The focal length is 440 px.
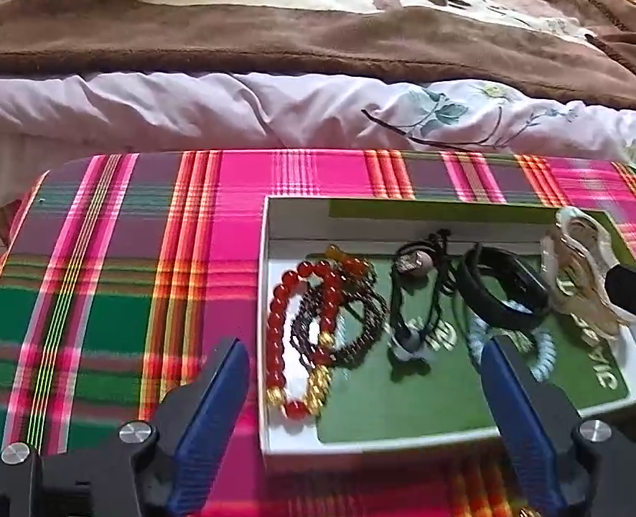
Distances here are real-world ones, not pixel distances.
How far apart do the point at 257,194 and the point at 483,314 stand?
0.554 ft

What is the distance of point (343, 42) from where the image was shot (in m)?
0.598

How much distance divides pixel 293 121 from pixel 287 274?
30.0 centimetres

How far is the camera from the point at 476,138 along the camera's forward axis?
1.692 ft

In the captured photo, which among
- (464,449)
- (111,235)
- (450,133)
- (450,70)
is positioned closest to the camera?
(464,449)

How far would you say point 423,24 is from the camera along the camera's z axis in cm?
71.5

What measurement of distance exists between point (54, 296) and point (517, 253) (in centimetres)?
29.8

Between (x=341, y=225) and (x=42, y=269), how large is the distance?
193 mm

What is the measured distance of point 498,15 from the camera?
2.903ft

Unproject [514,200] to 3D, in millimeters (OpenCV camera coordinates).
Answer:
(154, -45, 322)

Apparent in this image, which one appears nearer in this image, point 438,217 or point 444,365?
point 444,365

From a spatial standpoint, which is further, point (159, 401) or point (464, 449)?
point (159, 401)

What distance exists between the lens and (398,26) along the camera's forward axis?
0.680m

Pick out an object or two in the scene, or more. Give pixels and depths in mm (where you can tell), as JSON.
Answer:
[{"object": "cream shell bangle", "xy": [578, 271]}, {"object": "light blue coil tie", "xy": [543, 350]}, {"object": "pale pendant", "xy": [417, 300], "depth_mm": 250}, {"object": "red bead bracelet", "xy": [288, 336]}, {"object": "brown blanket", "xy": [302, 13], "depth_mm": 672}, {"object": "black band", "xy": [499, 293]}]

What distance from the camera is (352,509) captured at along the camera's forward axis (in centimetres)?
17.2

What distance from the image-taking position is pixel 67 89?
443mm

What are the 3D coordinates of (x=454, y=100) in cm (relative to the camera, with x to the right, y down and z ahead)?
(17.6, -20.6, 53.3)

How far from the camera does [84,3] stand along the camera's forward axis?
541mm
